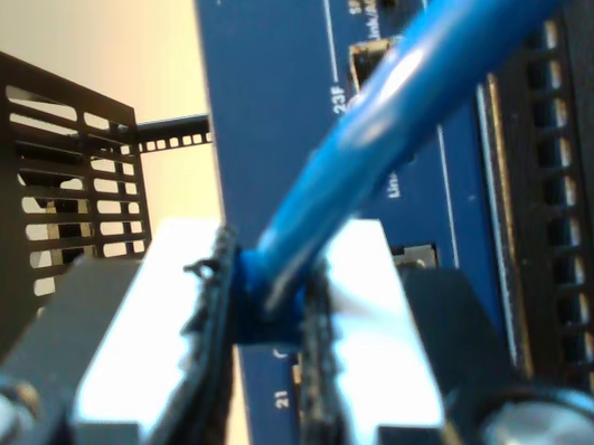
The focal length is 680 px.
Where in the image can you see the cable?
[393, 117]

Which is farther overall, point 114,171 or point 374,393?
point 114,171

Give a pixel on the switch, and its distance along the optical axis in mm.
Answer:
[258, 83], 118 mm

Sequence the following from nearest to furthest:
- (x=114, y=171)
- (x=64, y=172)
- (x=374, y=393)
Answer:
(x=374, y=393) < (x=64, y=172) < (x=114, y=171)

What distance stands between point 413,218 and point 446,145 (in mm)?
13

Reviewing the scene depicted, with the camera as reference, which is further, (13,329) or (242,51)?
(13,329)

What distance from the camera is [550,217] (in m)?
0.101

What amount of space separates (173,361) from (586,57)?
7.3 cm

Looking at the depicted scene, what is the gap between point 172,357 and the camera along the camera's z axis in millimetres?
72

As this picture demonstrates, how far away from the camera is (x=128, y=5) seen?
255.9cm

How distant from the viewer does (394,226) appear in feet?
0.378

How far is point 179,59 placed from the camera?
7.960ft

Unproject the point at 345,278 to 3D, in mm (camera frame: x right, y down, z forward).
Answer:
(6, 7, 89)

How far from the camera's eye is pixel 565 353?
0.101 meters

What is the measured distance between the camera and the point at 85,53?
2.600 meters

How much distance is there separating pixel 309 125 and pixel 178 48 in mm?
2432

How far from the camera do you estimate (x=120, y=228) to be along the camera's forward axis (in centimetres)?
51.2

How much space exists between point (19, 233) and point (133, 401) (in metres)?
0.318

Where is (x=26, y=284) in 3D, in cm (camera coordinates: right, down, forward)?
(-14.1, 3.2, 35.4)
